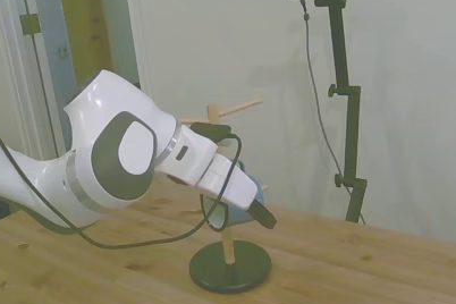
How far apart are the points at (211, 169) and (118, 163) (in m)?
0.13
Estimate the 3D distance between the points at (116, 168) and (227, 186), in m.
0.15
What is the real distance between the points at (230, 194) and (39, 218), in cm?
24.6
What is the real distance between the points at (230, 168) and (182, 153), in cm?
6.5
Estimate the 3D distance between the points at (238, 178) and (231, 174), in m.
0.01
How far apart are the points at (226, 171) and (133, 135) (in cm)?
13.2
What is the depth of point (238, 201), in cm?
57.2
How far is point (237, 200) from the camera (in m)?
0.57
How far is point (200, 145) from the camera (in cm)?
57.1
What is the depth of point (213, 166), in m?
0.57
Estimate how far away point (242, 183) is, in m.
0.57
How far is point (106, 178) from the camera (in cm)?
49.0
